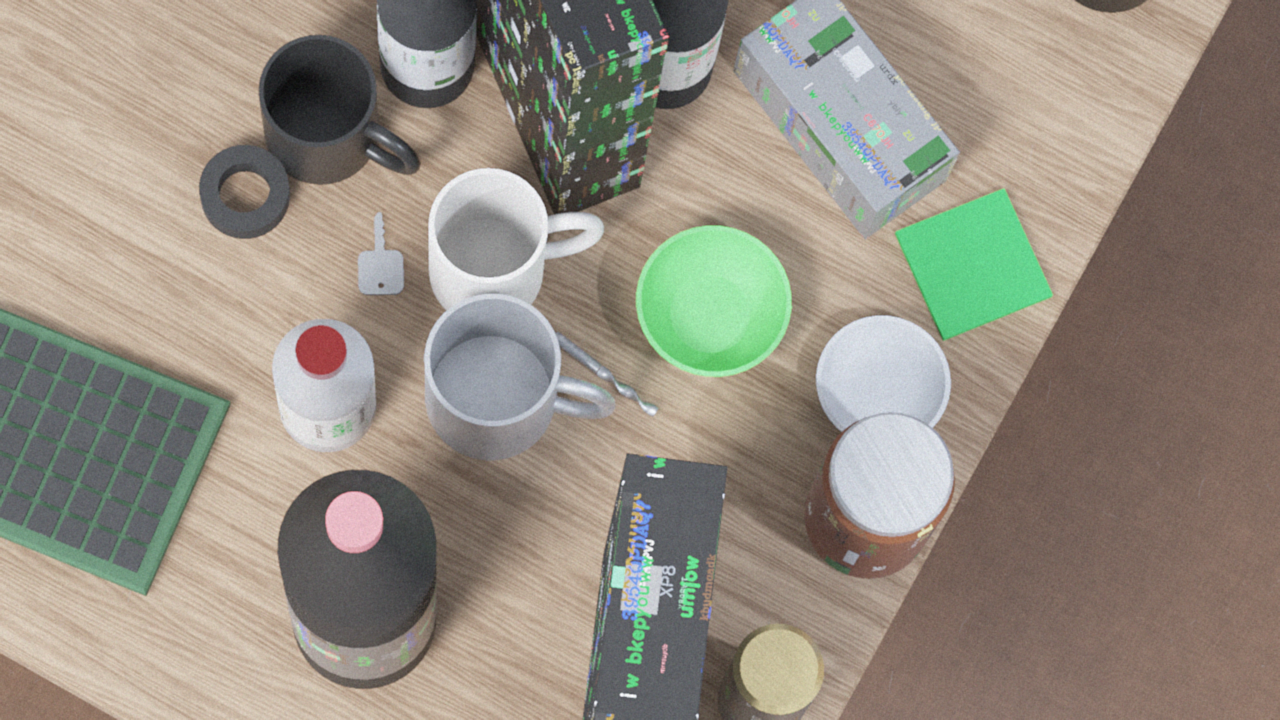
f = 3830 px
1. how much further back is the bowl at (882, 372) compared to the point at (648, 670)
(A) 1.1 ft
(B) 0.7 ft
(A)
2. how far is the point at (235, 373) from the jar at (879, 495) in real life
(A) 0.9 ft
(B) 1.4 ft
(B)
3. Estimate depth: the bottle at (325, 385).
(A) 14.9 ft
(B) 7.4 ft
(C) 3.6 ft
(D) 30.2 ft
(B)
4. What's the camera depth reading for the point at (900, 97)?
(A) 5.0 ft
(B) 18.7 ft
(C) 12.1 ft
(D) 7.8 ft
(D)
